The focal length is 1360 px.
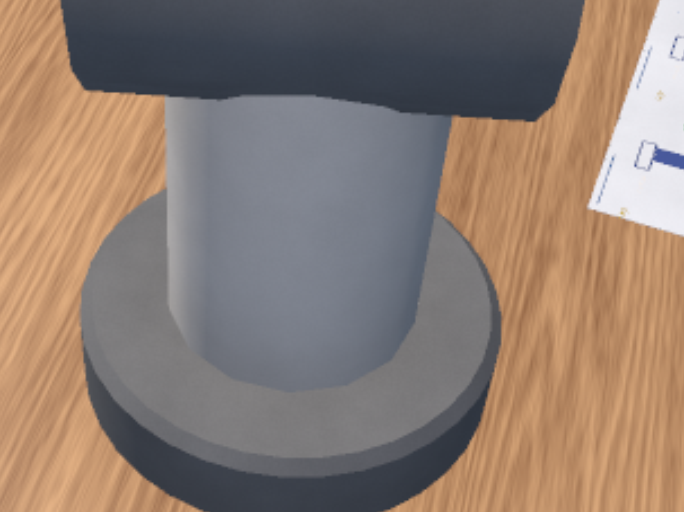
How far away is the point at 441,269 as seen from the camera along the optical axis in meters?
0.45

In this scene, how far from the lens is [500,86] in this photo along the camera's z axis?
31.2 cm

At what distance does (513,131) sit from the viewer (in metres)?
0.55

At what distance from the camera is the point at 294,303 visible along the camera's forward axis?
0.38 meters

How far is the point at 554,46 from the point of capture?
30.0cm

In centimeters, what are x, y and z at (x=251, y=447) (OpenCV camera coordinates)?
(-2.6, 5.6, 39.1)

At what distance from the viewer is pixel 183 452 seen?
1.292 ft

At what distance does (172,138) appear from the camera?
369 mm

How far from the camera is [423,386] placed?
41.3 cm

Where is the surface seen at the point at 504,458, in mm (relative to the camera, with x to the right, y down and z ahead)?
(53, 66, 440)

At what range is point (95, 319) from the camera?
0.42 m
